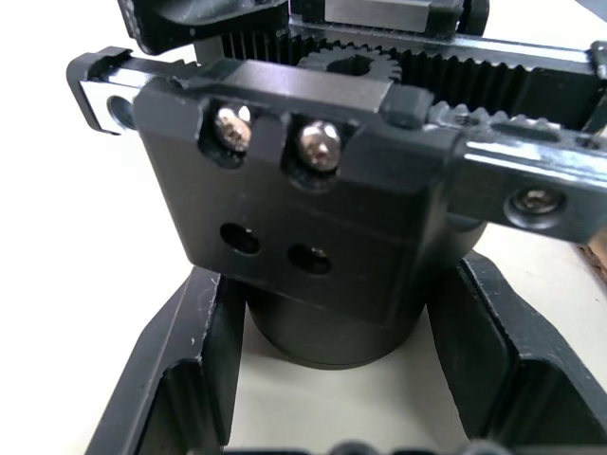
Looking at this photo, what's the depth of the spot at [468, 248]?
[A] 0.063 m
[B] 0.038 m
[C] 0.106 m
[A]
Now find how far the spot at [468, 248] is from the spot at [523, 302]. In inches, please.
0.5 in
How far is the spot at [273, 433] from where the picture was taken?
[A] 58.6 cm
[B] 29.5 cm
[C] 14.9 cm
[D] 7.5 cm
[D]
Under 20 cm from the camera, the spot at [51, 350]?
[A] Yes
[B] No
[A]
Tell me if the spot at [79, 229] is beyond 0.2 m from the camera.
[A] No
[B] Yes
[A]
